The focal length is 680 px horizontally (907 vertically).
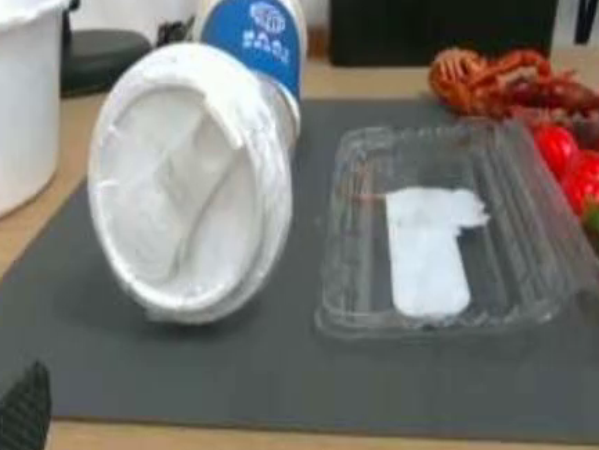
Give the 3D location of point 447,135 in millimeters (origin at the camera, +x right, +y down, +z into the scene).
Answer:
(95, -42, 447)

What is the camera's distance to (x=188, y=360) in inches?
10.84

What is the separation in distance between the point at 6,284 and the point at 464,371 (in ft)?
0.72

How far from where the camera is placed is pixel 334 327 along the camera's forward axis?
28.2cm

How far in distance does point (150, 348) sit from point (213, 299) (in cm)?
3.4

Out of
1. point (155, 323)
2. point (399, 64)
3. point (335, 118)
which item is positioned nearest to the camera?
point (155, 323)

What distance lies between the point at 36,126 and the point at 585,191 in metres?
0.31

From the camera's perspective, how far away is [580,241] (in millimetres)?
282

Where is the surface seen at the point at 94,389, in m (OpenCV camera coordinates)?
(-0.081, 0.049, 0.259)

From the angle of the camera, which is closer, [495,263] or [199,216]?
[199,216]

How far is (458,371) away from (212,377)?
97mm

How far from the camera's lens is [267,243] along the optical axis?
0.28 meters

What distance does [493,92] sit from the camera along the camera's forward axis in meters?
0.52

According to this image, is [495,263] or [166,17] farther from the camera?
[166,17]

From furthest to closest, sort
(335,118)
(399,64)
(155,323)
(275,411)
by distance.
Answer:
(399,64) → (335,118) → (155,323) → (275,411)

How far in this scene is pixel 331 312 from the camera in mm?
284

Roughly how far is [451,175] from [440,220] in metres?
0.05

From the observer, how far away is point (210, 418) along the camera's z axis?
244mm

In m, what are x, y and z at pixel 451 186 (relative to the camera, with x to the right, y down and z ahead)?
(0.088, -0.016, 0.404)

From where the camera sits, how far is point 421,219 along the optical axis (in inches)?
14.73

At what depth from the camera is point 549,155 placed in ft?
1.35

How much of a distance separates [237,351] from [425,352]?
78 mm

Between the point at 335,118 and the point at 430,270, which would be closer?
the point at 430,270
